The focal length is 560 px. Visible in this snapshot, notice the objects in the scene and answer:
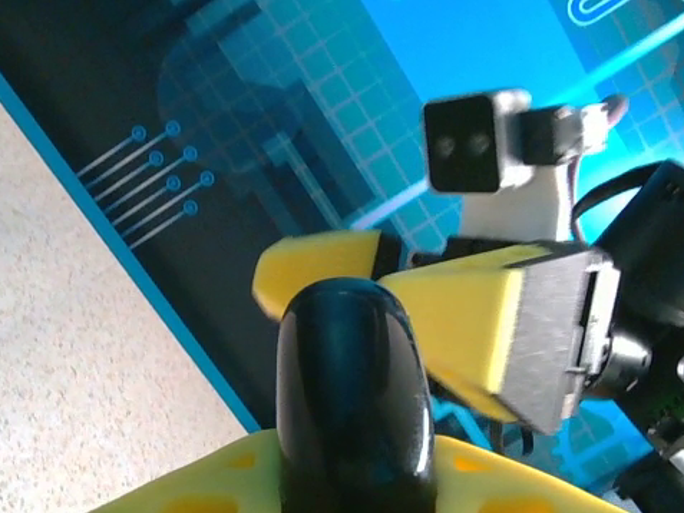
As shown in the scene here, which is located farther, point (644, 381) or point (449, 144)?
point (644, 381)

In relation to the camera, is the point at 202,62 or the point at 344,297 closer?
the point at 344,297

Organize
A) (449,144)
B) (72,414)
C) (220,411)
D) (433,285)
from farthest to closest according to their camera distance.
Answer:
(220,411) → (72,414) → (449,144) → (433,285)

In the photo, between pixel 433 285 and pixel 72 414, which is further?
pixel 72 414

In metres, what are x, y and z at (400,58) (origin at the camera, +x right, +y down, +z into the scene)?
(0.072, -0.241, 0.678)

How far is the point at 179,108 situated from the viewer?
0.690 metres

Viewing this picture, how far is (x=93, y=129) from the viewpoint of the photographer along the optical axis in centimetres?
69.4

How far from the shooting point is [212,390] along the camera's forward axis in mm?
680

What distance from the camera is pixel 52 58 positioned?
67.8 cm

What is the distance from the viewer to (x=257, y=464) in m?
0.077

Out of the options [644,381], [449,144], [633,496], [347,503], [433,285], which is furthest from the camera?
[633,496]

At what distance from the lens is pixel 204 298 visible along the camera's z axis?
0.735 meters

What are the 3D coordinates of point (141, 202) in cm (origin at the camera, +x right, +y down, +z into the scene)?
(-25.4, -6.8, 71.1)

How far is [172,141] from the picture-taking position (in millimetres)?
697

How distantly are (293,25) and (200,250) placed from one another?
30.1 cm

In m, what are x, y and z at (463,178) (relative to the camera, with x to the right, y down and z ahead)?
(0.051, -0.032, 0.232)

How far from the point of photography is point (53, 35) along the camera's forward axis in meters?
0.673

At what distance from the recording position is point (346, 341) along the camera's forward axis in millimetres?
70

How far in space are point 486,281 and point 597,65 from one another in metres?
0.641

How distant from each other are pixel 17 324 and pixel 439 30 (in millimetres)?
547

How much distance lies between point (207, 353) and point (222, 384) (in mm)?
48
